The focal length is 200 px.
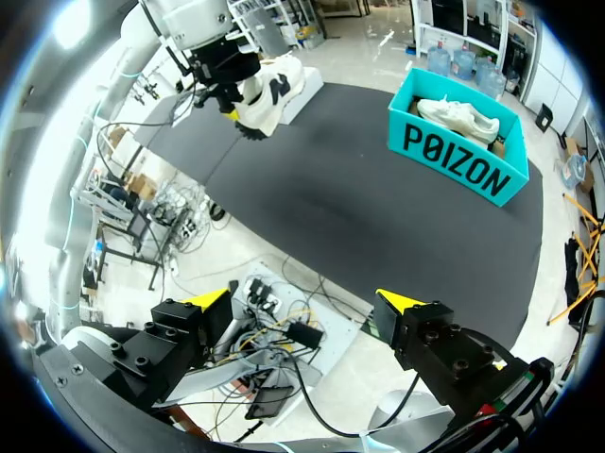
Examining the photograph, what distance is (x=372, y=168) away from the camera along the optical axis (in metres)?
0.530

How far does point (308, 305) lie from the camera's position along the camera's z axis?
42.90 inches

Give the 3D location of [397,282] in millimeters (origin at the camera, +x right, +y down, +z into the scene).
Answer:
(218, 140, 416)

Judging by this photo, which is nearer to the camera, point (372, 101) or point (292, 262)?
point (372, 101)

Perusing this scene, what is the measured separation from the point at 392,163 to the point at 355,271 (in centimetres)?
31.9

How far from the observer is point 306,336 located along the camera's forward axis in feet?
3.308

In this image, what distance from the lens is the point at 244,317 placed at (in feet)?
3.476

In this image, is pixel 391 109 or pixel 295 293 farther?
pixel 295 293

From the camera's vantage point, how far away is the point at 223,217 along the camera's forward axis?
1.655m

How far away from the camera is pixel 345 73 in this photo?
1.922 m

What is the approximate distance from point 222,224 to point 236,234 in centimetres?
20.3

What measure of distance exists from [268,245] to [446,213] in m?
1.180

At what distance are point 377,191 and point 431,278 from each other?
0.267 m

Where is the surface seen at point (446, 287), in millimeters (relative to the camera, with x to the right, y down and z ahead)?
(339, 154, 369)

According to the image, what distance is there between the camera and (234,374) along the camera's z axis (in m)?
0.733

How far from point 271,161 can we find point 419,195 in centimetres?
47.6

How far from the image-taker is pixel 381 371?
0.875 metres

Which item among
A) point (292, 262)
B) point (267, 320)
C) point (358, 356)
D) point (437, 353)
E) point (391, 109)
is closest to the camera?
point (437, 353)

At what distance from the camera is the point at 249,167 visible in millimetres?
683

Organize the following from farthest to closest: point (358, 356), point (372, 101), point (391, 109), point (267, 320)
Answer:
1. point (267, 320)
2. point (358, 356)
3. point (372, 101)
4. point (391, 109)

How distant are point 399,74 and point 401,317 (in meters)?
2.642

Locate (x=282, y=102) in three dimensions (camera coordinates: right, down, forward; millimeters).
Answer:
(-54, -296, 426)

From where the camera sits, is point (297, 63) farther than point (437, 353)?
Yes
